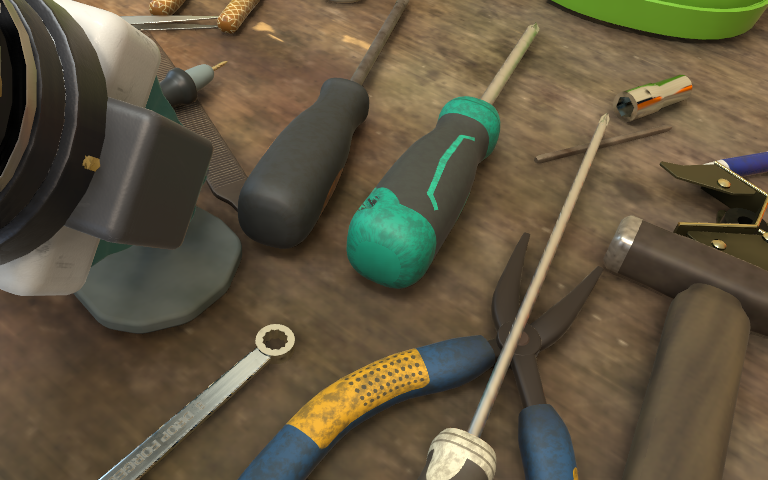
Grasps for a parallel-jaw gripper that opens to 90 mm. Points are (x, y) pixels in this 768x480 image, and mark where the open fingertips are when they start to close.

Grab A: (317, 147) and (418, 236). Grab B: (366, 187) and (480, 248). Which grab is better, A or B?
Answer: B

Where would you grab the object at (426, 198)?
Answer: [[375, 177], [489, 222]]

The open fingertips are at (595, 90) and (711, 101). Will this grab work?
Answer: Yes

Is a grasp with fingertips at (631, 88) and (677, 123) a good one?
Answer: Yes

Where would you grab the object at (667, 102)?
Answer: [[607, 113], [698, 100]]

